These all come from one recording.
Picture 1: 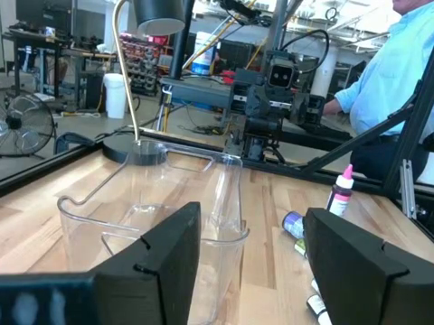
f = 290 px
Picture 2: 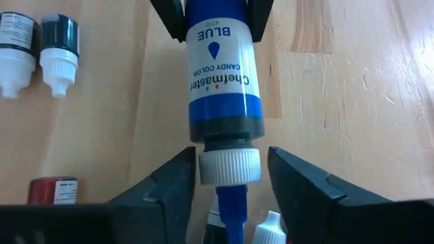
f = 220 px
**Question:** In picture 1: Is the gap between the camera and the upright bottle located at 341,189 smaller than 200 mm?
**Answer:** no

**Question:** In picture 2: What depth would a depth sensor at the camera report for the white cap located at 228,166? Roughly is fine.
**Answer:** 83 mm

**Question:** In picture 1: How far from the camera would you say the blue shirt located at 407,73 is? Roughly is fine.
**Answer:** 880 mm

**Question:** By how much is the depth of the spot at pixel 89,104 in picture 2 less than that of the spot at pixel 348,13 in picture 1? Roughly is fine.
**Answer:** 3098 mm

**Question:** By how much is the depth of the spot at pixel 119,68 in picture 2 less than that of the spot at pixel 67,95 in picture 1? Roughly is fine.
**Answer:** 3409 mm

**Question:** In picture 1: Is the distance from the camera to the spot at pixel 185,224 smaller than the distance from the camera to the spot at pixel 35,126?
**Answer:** yes

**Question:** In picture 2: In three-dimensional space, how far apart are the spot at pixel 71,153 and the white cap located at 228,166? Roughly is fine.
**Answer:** 92 mm

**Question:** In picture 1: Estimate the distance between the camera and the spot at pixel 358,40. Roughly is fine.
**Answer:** 3306 mm

